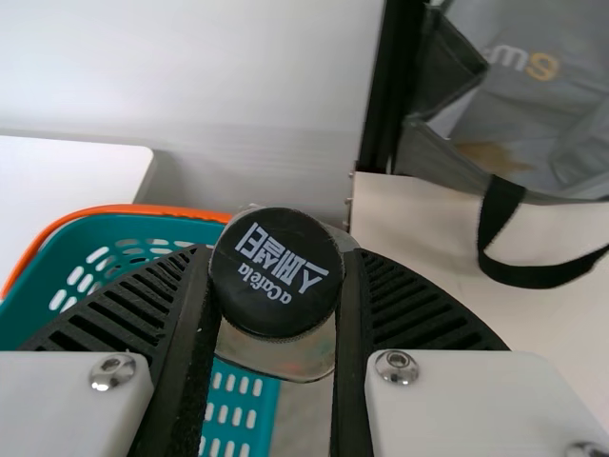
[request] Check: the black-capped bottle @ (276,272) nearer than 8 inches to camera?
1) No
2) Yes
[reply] 2)
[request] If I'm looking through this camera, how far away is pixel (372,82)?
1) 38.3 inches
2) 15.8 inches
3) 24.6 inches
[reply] 2)
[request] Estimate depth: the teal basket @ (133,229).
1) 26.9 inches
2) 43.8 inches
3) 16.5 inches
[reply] 3)
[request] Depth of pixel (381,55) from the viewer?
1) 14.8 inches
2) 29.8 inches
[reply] 1)
